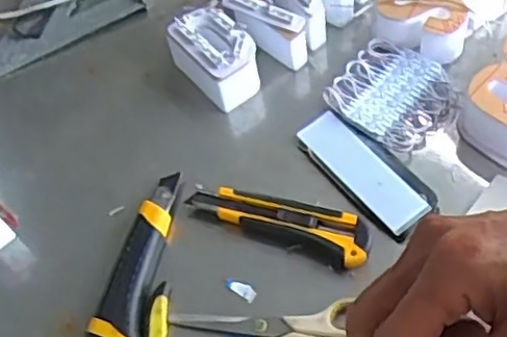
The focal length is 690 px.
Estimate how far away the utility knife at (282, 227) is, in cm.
57.4
